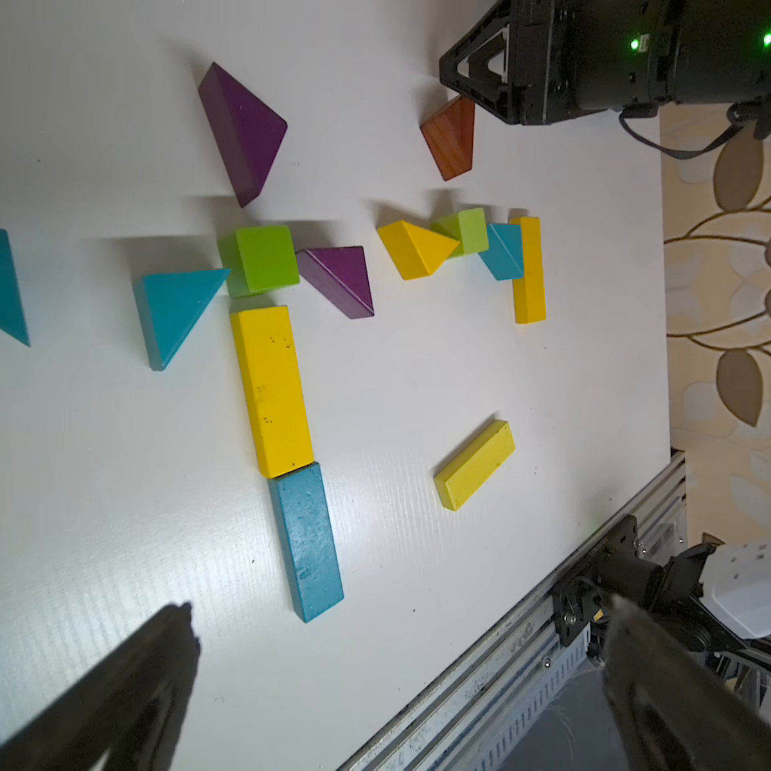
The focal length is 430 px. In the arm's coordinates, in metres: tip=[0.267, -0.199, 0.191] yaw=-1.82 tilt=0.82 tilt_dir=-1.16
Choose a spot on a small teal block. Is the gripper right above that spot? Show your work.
Small teal block: at (297, 491)
Where the gripper would land: (186, 484)
Offset right in the picture ≈ 0.057 m
Offset up in the picture ≈ -0.009 m
Picture right, in the arm's axes = (cos(yaw), sin(yaw)) = (cos(-1.82), sin(-1.82)) = (-0.247, -0.969)
Picture up, in the arm's axes = (-sin(yaw), cos(yaw)) = (0.969, -0.247)
Move = offset right × picture right + offset up × picture up = 0.057 × (-0.247, -0.969) + (-0.009) × (0.969, -0.247) = (-0.023, -0.053) m
Goal = tip + move = (0.267, -0.199) + (-0.023, -0.053) = (0.244, -0.252) m
Length of the move = √((-0.023)² + (-0.053)²) = 0.058 m
Lined up (within 0.02 m)? 0.058 ≥ 0.02, so no
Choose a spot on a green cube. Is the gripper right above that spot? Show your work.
Green cube: at (258, 252)
Where the gripper would land: (186, 484)
Offset right in the picture ≈ 0.026 m
Offset up in the picture ≈ 0.114 m
Picture right, in the arm's axes = (cos(yaw), sin(yaw)) = (cos(-1.82), sin(-1.82)) = (-0.247, -0.969)
Picture up, in the arm's axes = (-sin(yaw), cos(yaw)) = (0.969, -0.247)
Move = offset right × picture right + offset up × picture up = 0.026 × (-0.247, -0.969) + 0.114 × (0.969, -0.247) = (0.104, -0.053) m
Goal = tip + move = (0.267, -0.199) + (0.104, -0.053) = (0.371, -0.252) m
Length of the move = √(0.104² + (-0.053)²) = 0.117 m
Lined up (within 0.02 m)? 0.117 ≥ 0.02, so no
